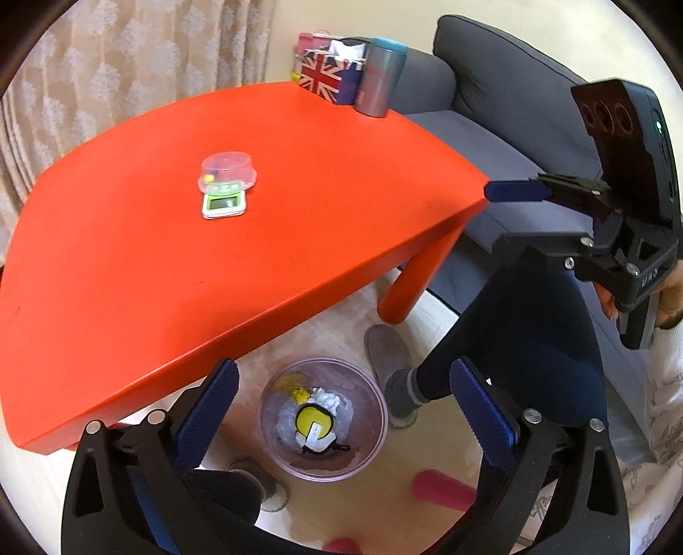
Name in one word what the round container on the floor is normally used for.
Rubbish
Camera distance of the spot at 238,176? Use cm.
22.6 centimeters.
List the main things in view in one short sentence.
There is a table, a sofa, a tumbler, a tissue box, a bin, a curtain and a person holding a gripper.
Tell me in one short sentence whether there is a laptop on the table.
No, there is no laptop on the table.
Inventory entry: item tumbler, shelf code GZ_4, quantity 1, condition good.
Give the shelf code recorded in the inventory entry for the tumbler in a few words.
Shelf code GZ_4
